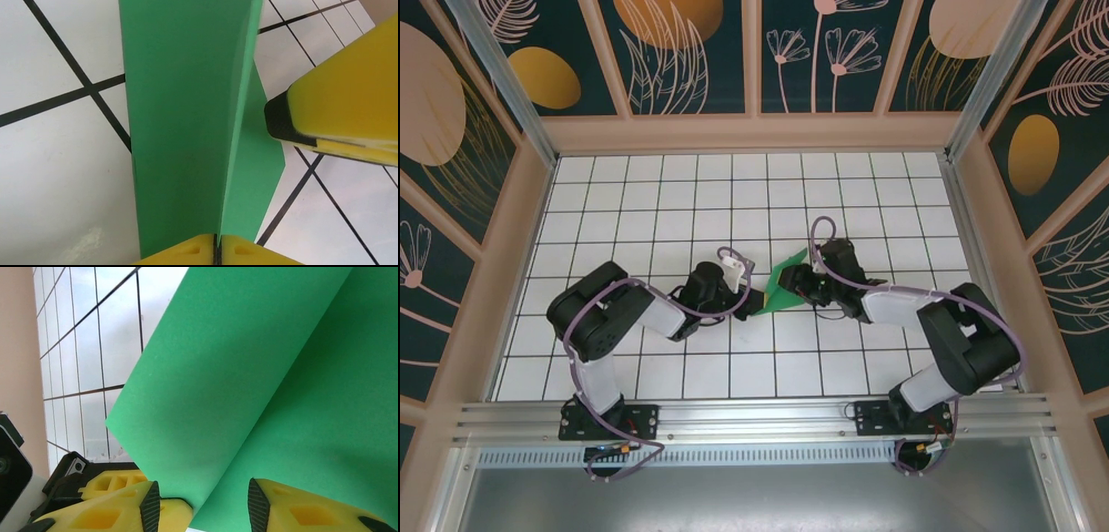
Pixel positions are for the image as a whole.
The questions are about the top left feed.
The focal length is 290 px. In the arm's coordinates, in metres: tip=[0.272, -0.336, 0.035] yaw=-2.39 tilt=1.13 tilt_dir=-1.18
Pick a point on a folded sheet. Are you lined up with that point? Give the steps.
Folded sheet: pixel (189, 104)
Going straight down, the gripper lands at: (175, 260)
Error right in the image ~ -0.002 m
Error up in the image ~ 0.071 m
Image right, in the arm's axes = (cos(yaw), sin(yaw)) = (cos(-2.39), sin(-2.39)) = (-0.731, -0.683)
Image up, in the arm's axes = (-sin(yaw), cos(yaw)) = (0.683, -0.731)
Move = error right * image right + error up * image up = -0.002 * (-0.731, -0.683) + 0.071 * (0.683, -0.731) = (0.050, -0.051) m
Goal = tip + move = (0.272, -0.336) + (0.050, -0.051) = (0.322, -0.387) m
Length of the move = sqrt(0.050**2 + (-0.051)**2) = 0.071 m
Lined up (within 0.02 m)? 0.071 >= 0.02, so no
